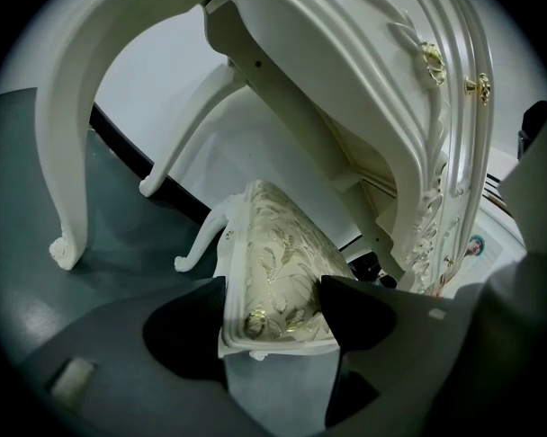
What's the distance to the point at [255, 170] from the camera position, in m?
0.479 m
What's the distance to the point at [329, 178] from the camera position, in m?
0.409 m
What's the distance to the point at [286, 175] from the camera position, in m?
0.499 m
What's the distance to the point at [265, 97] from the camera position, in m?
0.280 m
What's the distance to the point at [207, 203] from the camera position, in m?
0.531 m
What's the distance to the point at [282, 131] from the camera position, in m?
0.404 m
